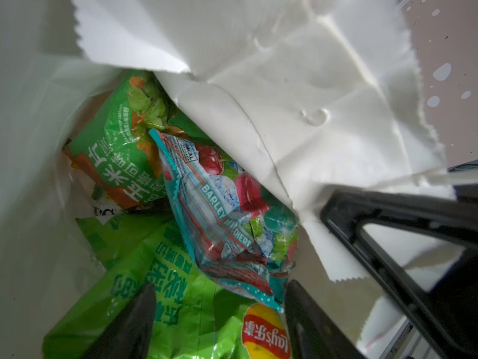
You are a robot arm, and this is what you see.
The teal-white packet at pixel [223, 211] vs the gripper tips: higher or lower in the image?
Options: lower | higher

higher

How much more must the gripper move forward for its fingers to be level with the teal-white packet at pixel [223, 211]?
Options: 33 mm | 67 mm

33 mm

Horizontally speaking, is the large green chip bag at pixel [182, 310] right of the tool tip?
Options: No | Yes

No

